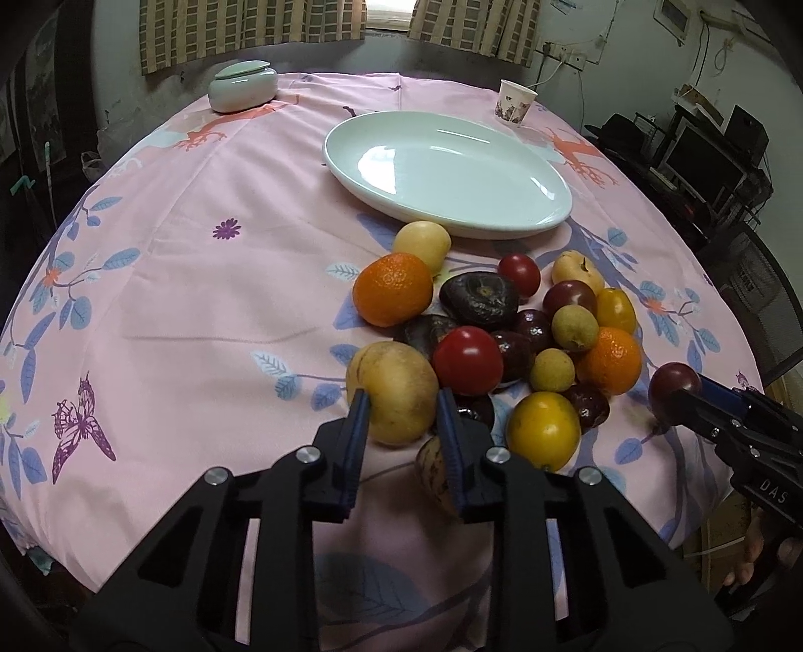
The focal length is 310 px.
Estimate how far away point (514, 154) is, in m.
0.331
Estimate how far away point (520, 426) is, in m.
0.130
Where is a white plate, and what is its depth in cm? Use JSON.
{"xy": [461, 175], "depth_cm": 30.1}
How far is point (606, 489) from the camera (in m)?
0.056
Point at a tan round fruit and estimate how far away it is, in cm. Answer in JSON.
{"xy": [400, 383], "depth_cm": 12.0}
